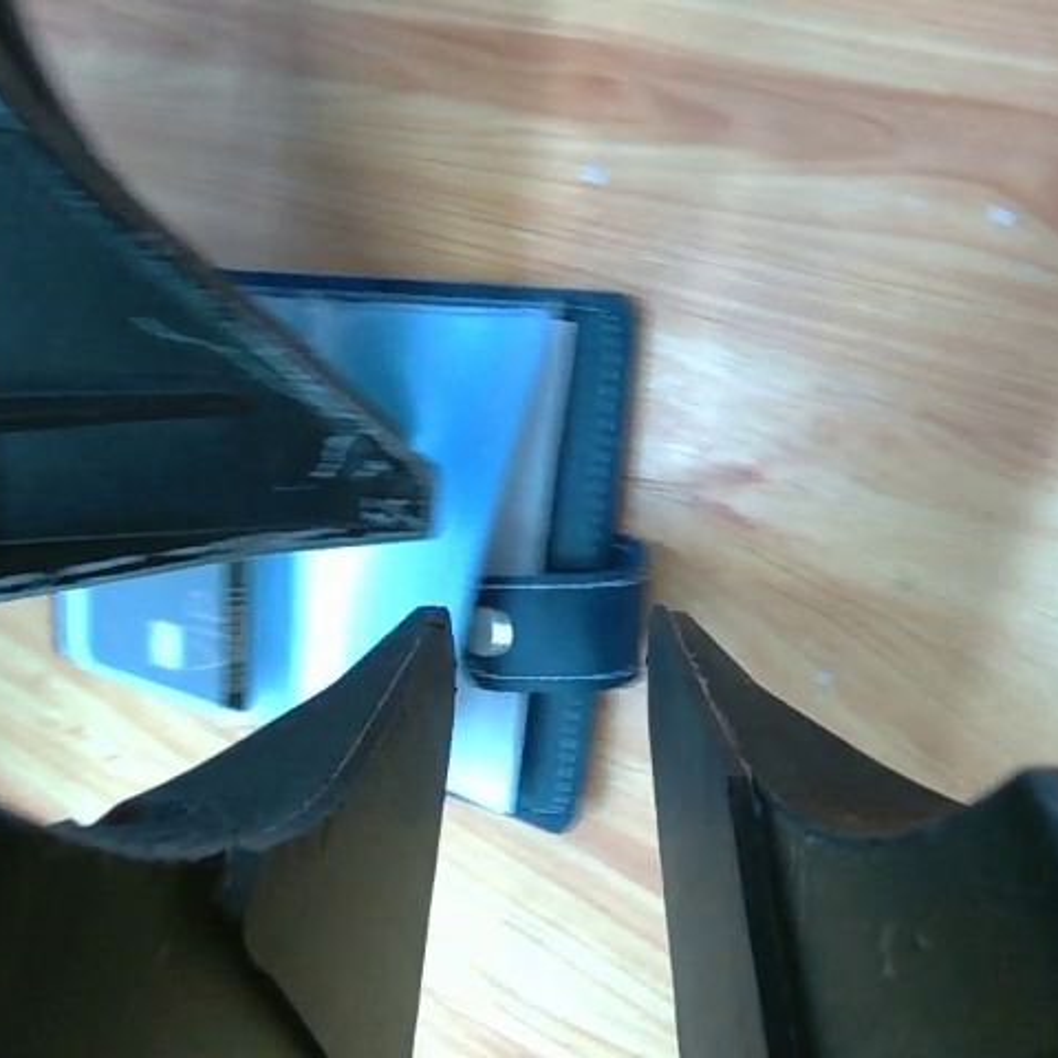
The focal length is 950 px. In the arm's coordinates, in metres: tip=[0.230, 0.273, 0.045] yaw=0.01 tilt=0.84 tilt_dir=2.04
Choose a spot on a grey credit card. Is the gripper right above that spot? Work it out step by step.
Grey credit card: pixel (243, 633)
Spot straight below the gripper: (574, 606)
Error right in the picture ≈ -0.080 m
Error up in the picture ≈ -0.014 m
Picture right, in the arm's axes = (cos(yaw), sin(yaw)) = (cos(0.01), sin(0.01)) = (1.000, 0.010)
Picture up, in the arm's axes = (-sin(yaw), cos(yaw)) = (-0.010, 1.000)
Move = error right × picture right + error up × picture up = -0.080 × (1.000, 0.010) + (-0.014) × (-0.010, 1.000) = (-0.080, -0.015) m
Goal = tip + move = (0.230, 0.273) + (-0.080, -0.015) = (0.150, 0.258) m
Distance to move = √((-0.080)² + (-0.015)²) = 0.081 m
Lined up (within 0.02 m)? 0.081 ≥ 0.02, so no
